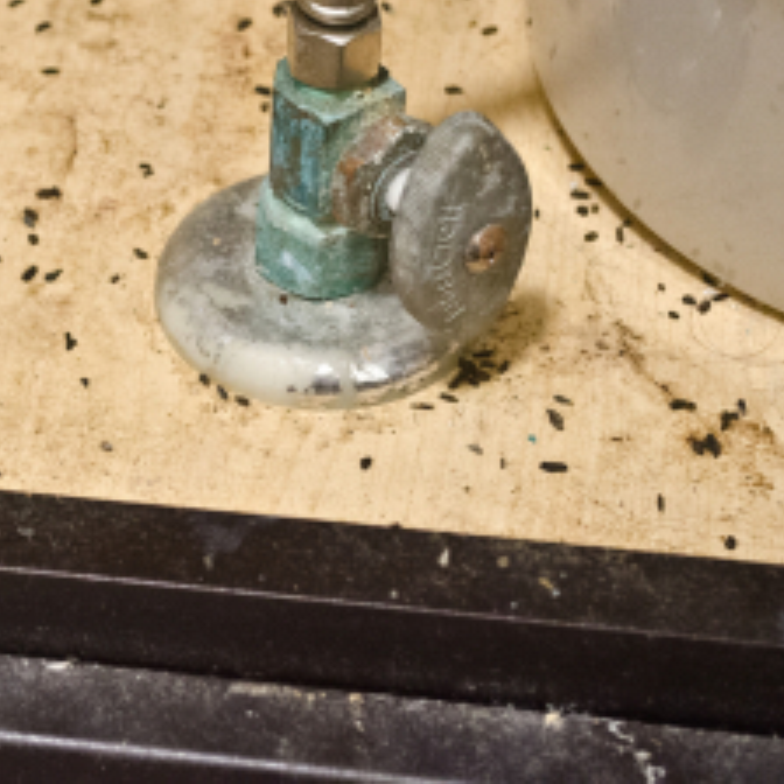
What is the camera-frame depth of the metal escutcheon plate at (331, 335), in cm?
87.2
